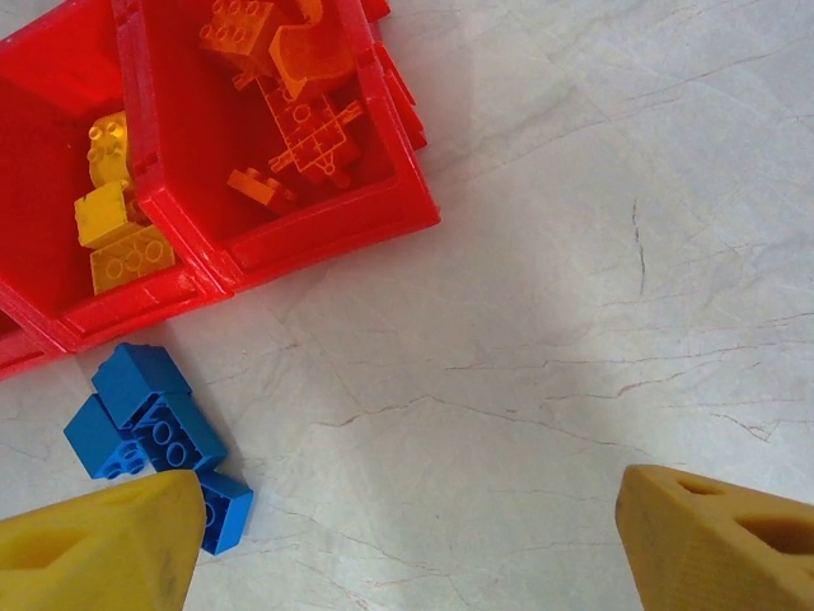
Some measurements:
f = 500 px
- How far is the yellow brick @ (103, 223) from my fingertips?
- 28.1 centimeters
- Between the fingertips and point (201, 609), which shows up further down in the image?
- point (201, 609)
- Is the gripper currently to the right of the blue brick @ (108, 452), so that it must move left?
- yep
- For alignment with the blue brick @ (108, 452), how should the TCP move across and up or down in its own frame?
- 16.9 centimeters to the left; 12.6 centimeters down
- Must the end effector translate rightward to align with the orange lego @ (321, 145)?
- nope
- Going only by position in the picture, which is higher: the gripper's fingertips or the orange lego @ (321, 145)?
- the orange lego @ (321, 145)
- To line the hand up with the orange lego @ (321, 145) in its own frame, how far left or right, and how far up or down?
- 4.5 centimeters to the left; 3.3 centimeters up
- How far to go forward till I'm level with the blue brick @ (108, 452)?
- 14.8 centimeters
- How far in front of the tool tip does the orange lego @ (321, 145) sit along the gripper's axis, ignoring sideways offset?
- 20.5 centimeters
